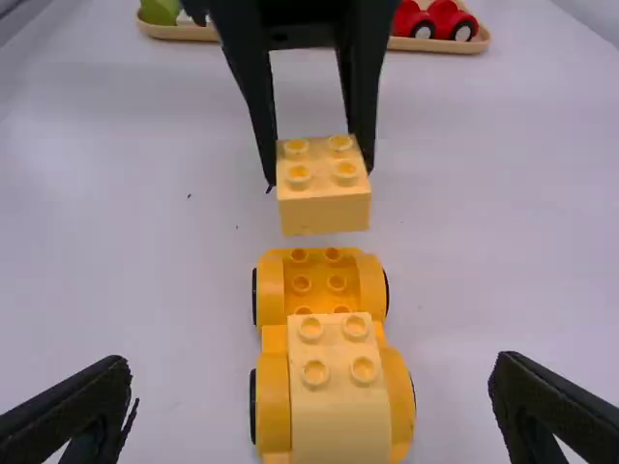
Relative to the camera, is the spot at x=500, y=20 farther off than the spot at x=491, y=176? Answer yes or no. Yes.
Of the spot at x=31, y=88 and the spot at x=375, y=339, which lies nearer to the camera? The spot at x=375, y=339.
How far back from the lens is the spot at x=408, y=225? Approximately 0.230 metres.
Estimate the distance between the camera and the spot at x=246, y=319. Approximately 0.181 metres.
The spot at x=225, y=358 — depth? Approximately 0.168 metres.
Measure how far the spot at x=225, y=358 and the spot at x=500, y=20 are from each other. Approximately 0.548 metres.
